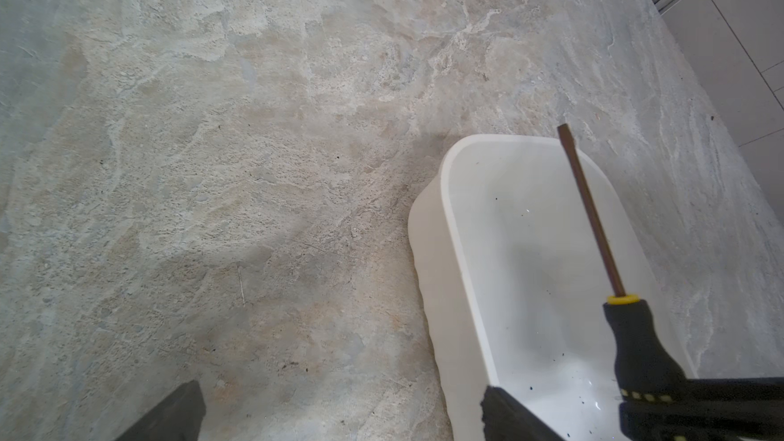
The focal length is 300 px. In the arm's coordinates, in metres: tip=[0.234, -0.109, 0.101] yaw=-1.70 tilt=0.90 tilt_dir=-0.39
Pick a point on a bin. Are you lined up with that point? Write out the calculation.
Bin: pixel (447, 200)
Spot straight below the gripper: (299, 369)
Error right in the image ≈ 0.072 m
Error up in the image ≈ 0.084 m
Image right, in the arm's axes = (cos(yaw), sin(yaw)) = (cos(-1.70), sin(-1.70)) = (-0.129, -0.992)
Image up, in the arm's axes = (-sin(yaw), cos(yaw)) = (0.992, -0.129)
Move = error right · image right + error up · image up = 0.072 · (-0.129, -0.992) + 0.084 · (0.992, -0.129) = (0.074, -0.082) m
Goal = tip + move = (0.234, -0.109) + (0.074, -0.082) = (0.308, -0.191) m
Distance to move = √(0.074² + (-0.082)²) = 0.110 m
Lined up (within 0.02 m)? 0.110 ≥ 0.02, so no
